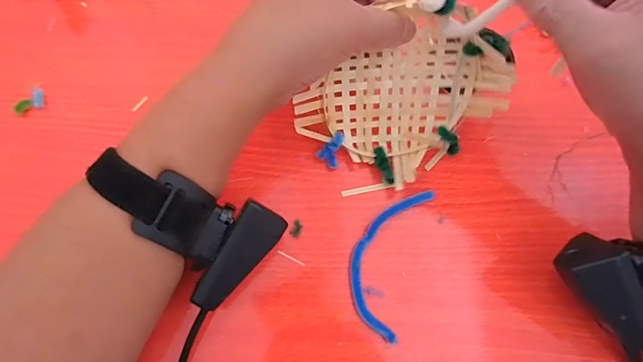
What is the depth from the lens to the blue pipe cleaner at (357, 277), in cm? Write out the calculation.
Edge pixels: (426, 190), (387, 342)
Actual span across the view ≈ 10.8 cm
Apparent span = √((426 - 387)² + (342 - 190)²) = 157 px
Focal length ≈ 400 px
Distance = focal length · actual span / apparent span = 400 · 10.8 / 157 = 27.5 cm
